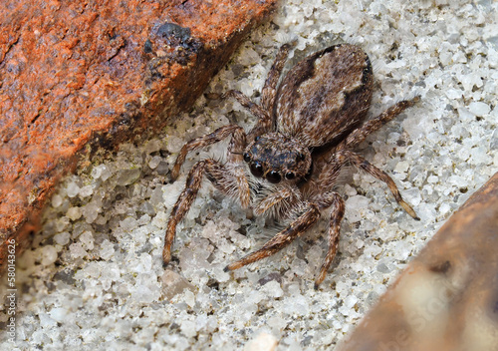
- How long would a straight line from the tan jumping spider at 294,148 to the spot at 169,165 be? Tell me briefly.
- The distance is about 0.008 m.
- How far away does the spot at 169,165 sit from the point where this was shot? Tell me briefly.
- Estimated at 0.050 m.
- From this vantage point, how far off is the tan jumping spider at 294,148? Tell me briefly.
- Depth: 0.048 m.
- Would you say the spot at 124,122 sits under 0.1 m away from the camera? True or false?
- true
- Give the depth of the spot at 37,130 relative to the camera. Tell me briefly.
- Roughly 0.044 m.
